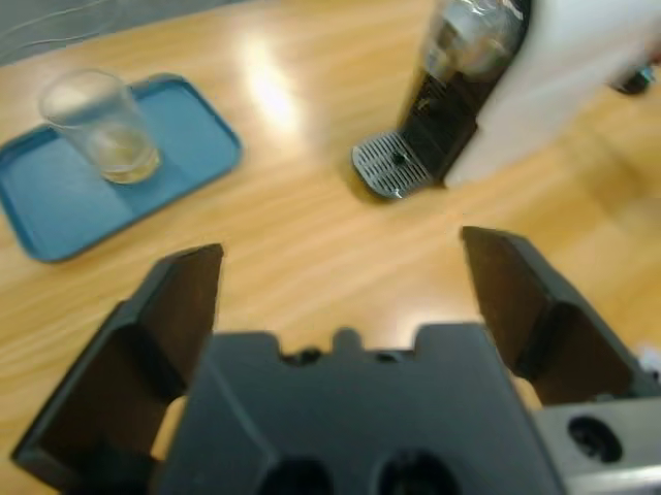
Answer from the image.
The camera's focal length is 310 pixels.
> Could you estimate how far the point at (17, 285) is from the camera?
283 millimeters
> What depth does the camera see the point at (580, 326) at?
69 millimeters
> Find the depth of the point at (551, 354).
78 millimeters
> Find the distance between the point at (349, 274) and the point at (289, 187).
126 millimeters
